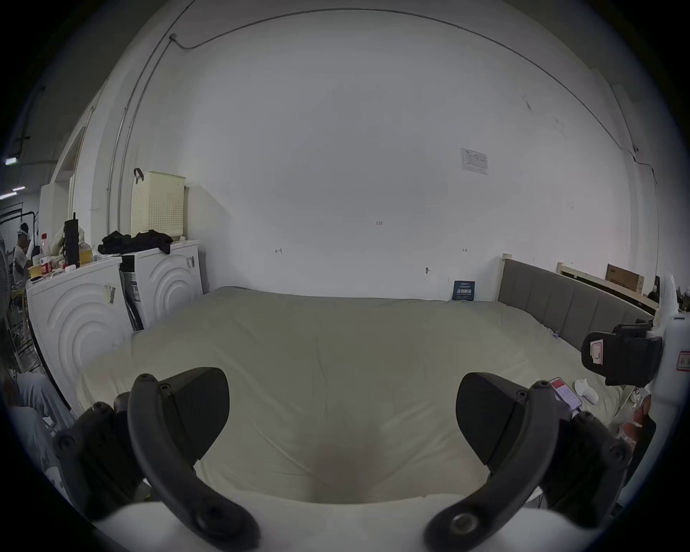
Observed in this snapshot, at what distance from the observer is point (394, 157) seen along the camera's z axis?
3.656 feet

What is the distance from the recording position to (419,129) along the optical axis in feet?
3.456

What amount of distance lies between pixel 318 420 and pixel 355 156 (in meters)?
1.309

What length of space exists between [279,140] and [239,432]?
1491mm

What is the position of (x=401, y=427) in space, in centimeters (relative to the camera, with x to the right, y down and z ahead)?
(13.0, 34.7, 37.5)

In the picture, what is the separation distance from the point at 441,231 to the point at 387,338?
829mm

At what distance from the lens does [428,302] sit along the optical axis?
117.8cm

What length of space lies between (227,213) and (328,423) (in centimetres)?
140.4

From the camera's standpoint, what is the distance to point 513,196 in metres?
1.103

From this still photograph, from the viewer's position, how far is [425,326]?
878 mm

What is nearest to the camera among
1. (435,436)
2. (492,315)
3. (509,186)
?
(435,436)

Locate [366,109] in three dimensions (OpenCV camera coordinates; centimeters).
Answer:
(13.9, -110.1, 103.7)

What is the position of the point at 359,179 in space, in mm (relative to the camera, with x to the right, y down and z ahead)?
(86, -598, 1160)

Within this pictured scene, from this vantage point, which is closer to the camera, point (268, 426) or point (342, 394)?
point (268, 426)

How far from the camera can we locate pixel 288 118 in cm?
106.9

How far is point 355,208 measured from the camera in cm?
120.3

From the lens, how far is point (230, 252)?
1305mm

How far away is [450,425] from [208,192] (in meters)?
1.808

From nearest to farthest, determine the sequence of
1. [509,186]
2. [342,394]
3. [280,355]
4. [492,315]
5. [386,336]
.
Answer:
1. [342,394]
2. [280,355]
3. [386,336]
4. [492,315]
5. [509,186]

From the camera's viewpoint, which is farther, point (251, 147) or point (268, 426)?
point (251, 147)

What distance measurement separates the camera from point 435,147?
107.8cm

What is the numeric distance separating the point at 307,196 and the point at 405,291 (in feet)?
2.892

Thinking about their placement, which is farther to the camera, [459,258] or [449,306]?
[459,258]
